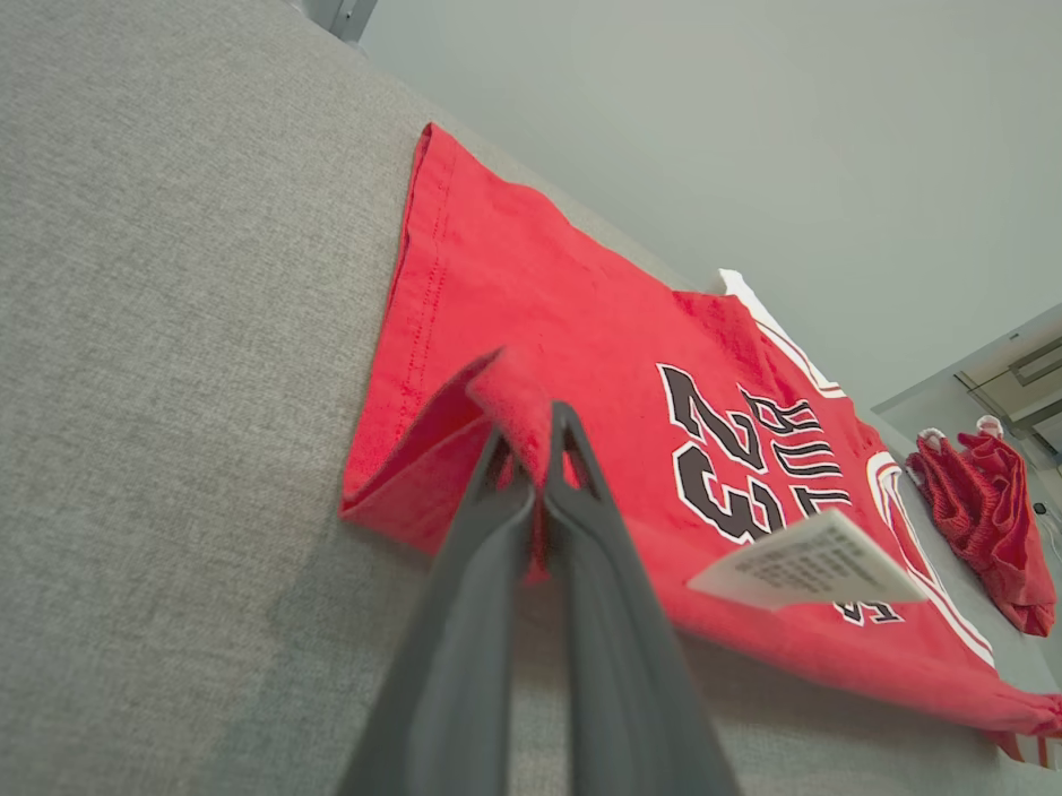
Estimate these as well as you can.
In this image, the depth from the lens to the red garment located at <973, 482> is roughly 42.7 cm.
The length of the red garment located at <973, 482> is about 16.5 cm.
